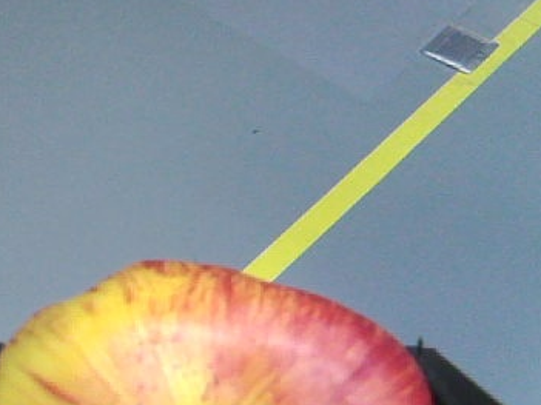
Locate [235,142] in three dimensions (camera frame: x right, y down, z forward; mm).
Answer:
(-70, -119, 1500)

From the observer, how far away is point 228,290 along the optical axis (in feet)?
0.344

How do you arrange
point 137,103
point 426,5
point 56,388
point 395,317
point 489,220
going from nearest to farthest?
point 56,388 → point 395,317 → point 489,220 → point 137,103 → point 426,5

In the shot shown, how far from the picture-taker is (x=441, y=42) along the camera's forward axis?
1647 millimetres

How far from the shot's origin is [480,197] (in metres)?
1.392

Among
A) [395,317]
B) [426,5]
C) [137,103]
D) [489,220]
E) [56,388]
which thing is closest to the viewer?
[56,388]

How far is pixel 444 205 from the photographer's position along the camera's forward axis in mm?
1384

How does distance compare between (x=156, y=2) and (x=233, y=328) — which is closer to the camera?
(x=233, y=328)

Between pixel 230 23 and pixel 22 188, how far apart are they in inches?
23.86

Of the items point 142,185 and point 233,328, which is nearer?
point 233,328

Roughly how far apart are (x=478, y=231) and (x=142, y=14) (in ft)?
2.992

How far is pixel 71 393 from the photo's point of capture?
0.306 feet

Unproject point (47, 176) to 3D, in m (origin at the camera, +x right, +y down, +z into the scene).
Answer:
(-0.437, -0.052, 1.464)

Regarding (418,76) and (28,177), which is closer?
(28,177)

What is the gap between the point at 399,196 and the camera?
140.2 centimetres

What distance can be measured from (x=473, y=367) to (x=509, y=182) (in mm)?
389

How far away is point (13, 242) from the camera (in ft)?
4.491

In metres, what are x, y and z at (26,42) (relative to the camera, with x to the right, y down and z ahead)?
(-0.557, -0.368, 1.715)

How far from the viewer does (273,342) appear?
3.94 inches

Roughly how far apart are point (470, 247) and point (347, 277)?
0.215 m

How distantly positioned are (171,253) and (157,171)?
197mm

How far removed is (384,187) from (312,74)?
1.075 ft

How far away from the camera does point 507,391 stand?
1152 mm
